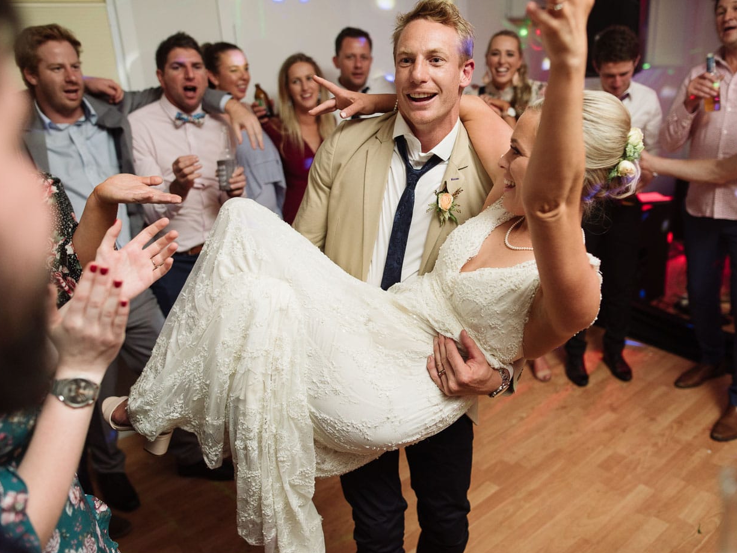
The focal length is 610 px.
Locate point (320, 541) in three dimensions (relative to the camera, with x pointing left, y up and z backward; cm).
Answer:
(12, -67, -155)

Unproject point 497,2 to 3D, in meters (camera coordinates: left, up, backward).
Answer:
(-1.09, 2.30, -5.03)

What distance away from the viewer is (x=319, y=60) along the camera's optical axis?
441 cm

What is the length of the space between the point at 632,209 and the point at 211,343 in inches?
104

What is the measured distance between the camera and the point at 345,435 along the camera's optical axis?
146 cm

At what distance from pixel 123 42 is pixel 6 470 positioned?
132 inches

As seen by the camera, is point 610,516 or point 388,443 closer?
point 388,443

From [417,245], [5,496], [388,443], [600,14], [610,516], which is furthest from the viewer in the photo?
[600,14]

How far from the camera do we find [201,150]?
2.90 m

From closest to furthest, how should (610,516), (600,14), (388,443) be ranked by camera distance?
1. (388,443)
2. (610,516)
3. (600,14)

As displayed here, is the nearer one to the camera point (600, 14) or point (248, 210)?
point (248, 210)

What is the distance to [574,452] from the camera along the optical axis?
2.79m

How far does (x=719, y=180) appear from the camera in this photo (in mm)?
2826

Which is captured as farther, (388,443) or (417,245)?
(417,245)

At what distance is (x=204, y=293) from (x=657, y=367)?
2969 millimetres

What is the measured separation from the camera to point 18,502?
0.77 meters

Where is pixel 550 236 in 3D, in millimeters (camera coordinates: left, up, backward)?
(-332, 74, -1093)

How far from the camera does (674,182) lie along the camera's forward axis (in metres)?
4.43

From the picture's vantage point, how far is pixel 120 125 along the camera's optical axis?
8.76ft

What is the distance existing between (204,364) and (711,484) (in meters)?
2.23

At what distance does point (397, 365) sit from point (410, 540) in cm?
111

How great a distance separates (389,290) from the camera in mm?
1698

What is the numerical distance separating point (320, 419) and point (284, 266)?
387 millimetres
